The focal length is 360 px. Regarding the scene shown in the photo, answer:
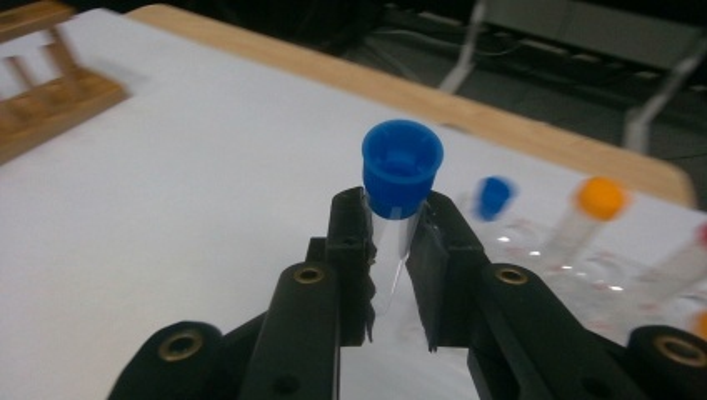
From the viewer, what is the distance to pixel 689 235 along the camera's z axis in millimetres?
313

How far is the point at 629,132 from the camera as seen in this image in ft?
4.613

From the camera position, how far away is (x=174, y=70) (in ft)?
1.437

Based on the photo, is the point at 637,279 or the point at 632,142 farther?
the point at 632,142

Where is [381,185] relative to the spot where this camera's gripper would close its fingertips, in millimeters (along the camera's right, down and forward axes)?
(-3, -9, -34)

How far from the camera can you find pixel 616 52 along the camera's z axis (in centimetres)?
138.7

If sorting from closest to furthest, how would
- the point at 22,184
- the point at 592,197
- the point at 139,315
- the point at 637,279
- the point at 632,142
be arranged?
the point at 592,197 → the point at 637,279 → the point at 139,315 → the point at 22,184 → the point at 632,142

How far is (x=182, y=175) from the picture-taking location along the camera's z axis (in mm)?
325

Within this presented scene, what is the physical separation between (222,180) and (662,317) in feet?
1.048

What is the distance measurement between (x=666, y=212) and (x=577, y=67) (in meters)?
1.801

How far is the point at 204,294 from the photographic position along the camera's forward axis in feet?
0.826

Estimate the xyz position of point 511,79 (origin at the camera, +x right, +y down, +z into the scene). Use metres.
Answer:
(0.738, -0.561, 1.685)

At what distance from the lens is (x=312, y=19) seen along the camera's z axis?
59.70 inches

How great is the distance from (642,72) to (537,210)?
78.35 inches

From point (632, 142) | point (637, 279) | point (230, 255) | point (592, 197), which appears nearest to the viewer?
point (592, 197)

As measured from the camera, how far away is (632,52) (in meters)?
1.360

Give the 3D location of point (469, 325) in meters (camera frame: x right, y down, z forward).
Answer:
(0.026, 0.028, 0.079)

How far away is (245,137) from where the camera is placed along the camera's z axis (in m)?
0.364

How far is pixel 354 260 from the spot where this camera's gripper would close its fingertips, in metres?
0.038

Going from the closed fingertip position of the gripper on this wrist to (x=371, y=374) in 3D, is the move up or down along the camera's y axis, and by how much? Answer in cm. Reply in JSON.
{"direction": "down", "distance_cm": 10.2}

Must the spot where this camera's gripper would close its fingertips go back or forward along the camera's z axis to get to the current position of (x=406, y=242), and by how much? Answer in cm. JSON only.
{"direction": "back", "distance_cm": 1.9}

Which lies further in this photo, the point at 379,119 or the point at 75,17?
the point at 75,17

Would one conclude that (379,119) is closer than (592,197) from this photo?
No

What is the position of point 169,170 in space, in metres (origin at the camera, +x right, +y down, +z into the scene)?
(-0.167, -0.026, 0.328)

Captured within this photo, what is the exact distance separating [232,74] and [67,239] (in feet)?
0.849

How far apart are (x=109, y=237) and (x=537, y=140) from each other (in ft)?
1.438

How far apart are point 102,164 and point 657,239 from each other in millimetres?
495
